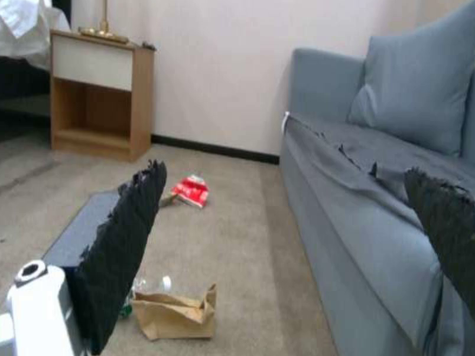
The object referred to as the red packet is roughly 14.7 cm long.
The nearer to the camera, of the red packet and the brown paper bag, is the brown paper bag.
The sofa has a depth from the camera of 53.7 cm.
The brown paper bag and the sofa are 41.2 cm apart.
